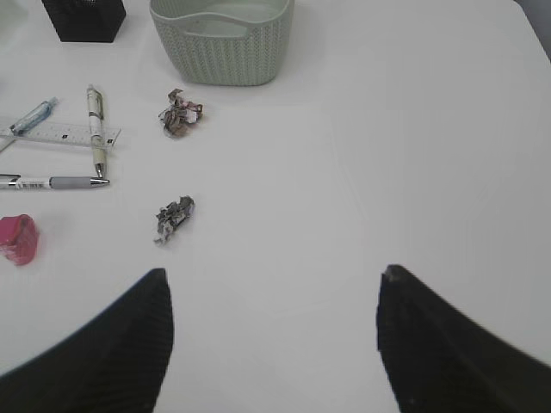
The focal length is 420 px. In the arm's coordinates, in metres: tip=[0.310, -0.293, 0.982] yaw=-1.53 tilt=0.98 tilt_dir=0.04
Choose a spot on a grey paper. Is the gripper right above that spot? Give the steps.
Grey paper: pixel (174, 217)
Going straight down, the gripper lands at: (269, 386)
Gap right in the picture ≈ -0.085 m
Gap up in the picture ≈ 0.142 m
Picture right, in the arm's axes = (cos(yaw), sin(yaw)) = (cos(-1.53), sin(-1.53)) = (0.041, -0.999)
Picture up, in the arm's axes = (-sin(yaw), cos(yaw)) = (0.999, 0.041)
Move = gap right × picture right + gap up × picture up = -0.085 × (0.041, -0.999) + 0.142 × (0.999, 0.041) = (0.138, 0.091) m
Target = tip + move = (0.310, -0.293) + (0.138, 0.091) = (0.448, -0.202) m
Length of the move = √(0.138² + 0.091²) = 0.165 m
Lined up (within 0.02 m)? 0.165 ≥ 0.02, so no
